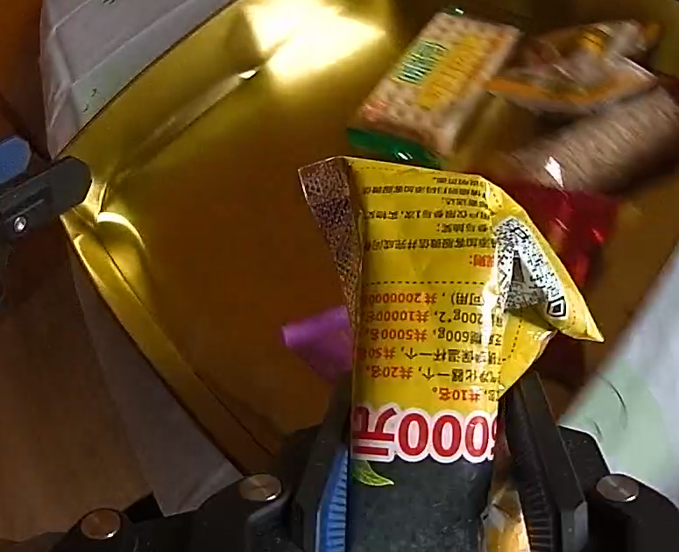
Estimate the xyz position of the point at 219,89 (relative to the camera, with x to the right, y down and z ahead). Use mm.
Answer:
(-79, -116, 323)

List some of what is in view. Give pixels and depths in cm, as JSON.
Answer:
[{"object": "yellow snack bag", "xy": [440, 330], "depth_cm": 9.5}, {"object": "gold tin", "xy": [115, 198], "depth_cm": 30.9}]

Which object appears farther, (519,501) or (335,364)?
(335,364)

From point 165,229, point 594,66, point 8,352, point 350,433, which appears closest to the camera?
point 350,433

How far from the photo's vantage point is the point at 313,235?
254 mm

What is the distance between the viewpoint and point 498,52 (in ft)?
0.82

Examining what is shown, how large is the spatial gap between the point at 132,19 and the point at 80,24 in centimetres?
9.2

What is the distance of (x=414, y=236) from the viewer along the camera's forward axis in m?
0.10

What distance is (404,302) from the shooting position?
0.10 m

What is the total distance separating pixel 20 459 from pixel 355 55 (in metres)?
1.05

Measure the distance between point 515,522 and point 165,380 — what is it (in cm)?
14.0

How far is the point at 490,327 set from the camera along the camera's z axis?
9.5 cm

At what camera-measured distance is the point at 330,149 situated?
0.28m

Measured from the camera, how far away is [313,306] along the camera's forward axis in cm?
23.6

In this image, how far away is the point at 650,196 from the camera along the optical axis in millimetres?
208

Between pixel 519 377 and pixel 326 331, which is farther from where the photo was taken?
pixel 326 331

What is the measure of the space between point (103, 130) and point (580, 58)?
0.846 ft

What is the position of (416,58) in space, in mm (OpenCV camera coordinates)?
(37, -112, 260)
